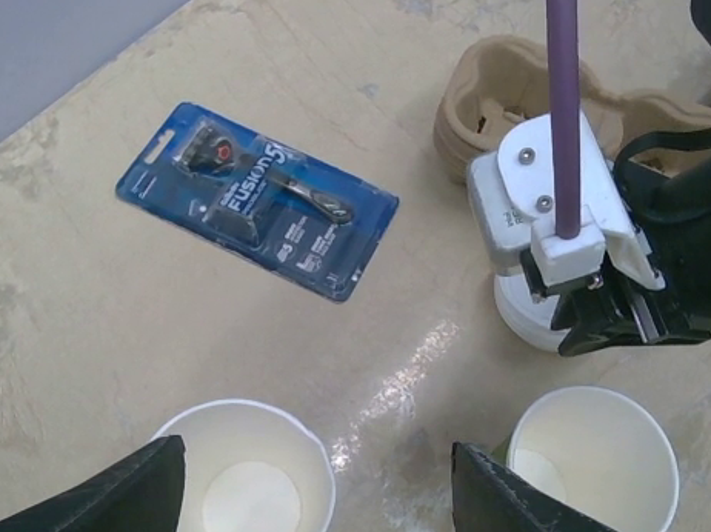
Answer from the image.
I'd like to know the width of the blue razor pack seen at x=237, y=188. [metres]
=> 0.09 m
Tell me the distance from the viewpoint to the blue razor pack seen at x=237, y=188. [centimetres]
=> 43 cm
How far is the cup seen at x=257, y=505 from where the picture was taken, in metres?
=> 0.37 m
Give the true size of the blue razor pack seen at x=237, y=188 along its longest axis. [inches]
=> 8 in
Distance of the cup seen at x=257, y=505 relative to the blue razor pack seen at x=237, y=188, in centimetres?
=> 22 cm
